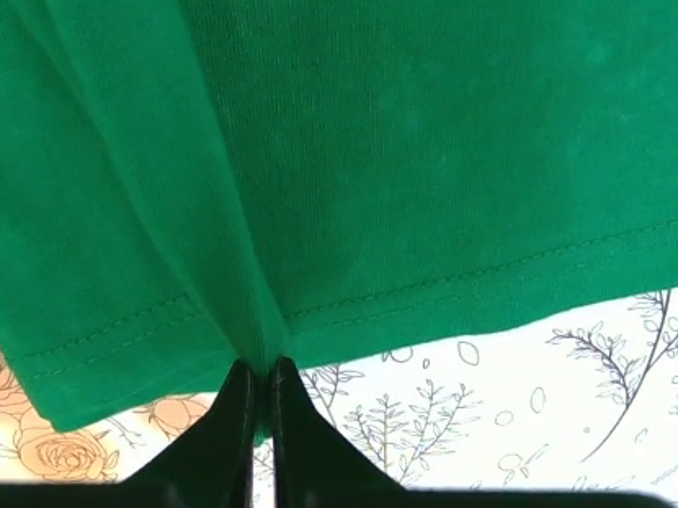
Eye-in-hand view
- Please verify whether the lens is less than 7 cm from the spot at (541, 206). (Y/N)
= N
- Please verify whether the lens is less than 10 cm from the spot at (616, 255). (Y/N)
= N
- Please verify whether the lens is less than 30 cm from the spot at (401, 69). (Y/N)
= Y
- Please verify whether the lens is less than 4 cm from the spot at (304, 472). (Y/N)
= N
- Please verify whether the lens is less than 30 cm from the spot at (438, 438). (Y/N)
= Y
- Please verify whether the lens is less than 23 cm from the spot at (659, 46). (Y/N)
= Y
